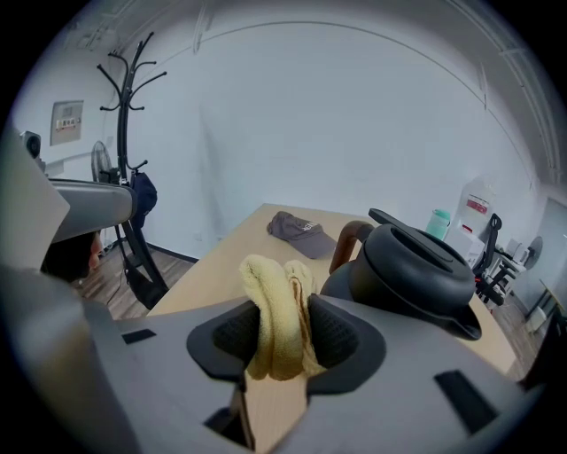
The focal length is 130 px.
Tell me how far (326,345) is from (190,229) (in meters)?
1.503

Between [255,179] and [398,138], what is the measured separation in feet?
3.209

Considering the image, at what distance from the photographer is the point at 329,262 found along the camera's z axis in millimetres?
400

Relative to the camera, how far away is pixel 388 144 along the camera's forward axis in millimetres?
636

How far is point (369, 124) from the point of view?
0.610m

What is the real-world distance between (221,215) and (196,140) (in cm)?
62.3

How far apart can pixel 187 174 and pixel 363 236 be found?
1289mm

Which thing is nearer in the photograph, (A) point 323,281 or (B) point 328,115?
(A) point 323,281

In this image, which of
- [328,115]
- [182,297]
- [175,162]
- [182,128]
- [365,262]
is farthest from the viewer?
[175,162]

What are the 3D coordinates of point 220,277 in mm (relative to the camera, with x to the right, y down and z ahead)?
(-172, 129, 316)

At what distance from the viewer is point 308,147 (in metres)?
0.739

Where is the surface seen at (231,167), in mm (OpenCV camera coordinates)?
(-385, -430, 861)

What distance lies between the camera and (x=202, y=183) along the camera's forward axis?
94.7 centimetres

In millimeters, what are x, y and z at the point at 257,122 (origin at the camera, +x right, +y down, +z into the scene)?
(-183, -663, 709)

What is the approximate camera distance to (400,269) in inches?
2.47

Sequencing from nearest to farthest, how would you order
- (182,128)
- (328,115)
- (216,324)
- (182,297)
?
(216,324), (182,297), (328,115), (182,128)

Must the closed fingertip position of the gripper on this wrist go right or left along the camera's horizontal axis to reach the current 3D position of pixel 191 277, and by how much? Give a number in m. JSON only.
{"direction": "left", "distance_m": 0.243}

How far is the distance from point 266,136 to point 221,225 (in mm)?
785

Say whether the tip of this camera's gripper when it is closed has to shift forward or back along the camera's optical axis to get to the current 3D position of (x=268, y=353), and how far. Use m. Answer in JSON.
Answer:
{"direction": "back", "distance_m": 0.023}

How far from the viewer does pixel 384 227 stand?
0.091 m

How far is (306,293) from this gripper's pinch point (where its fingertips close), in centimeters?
2.3

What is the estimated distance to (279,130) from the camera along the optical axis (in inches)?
28.24

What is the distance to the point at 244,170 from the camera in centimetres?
86.1

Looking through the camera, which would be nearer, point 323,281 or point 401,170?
point 323,281

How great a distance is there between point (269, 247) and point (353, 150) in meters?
0.750

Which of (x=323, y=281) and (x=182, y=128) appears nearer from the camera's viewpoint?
(x=323, y=281)

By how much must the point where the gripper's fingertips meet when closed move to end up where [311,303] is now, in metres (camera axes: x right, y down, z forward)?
(0.026, 0.006, -0.010)
